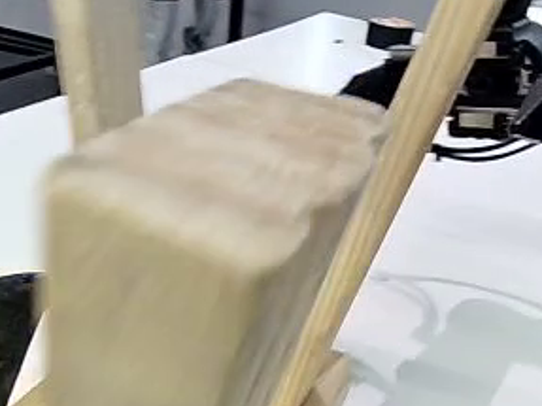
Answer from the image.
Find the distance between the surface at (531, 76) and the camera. 12.9 inches.
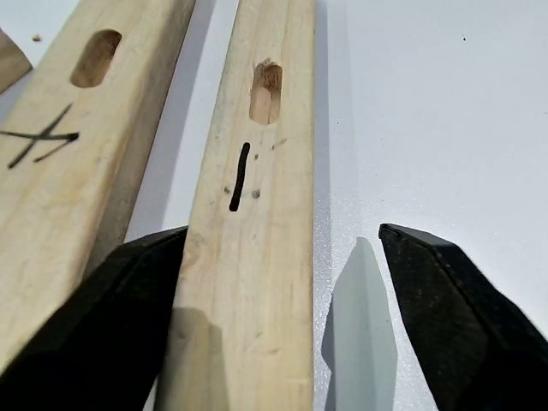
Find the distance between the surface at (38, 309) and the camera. 2.7 inches.
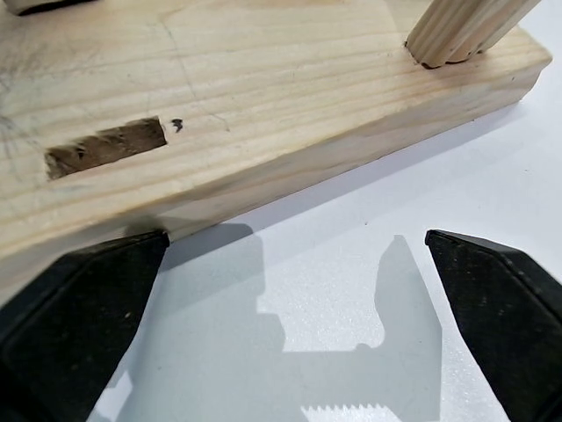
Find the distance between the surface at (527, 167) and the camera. 5.4 inches.
